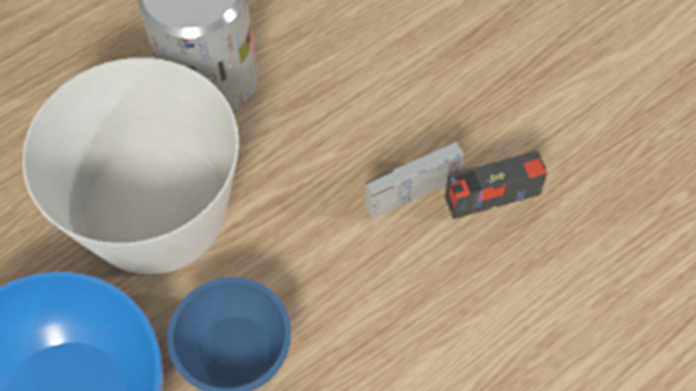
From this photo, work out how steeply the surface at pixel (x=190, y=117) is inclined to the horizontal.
78°
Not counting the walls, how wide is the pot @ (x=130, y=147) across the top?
13.9 centimetres
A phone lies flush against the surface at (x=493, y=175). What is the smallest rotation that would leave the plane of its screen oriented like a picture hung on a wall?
89°
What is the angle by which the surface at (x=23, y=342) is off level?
37°
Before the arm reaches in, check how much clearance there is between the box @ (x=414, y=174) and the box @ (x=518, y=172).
0.8 centimetres
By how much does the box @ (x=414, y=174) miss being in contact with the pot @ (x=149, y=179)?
9.2 centimetres
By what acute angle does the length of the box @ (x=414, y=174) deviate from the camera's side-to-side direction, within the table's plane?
26°
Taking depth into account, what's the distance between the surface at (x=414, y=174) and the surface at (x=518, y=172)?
7.3 centimetres
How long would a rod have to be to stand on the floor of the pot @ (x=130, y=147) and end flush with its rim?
8.7 centimetres
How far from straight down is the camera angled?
28°
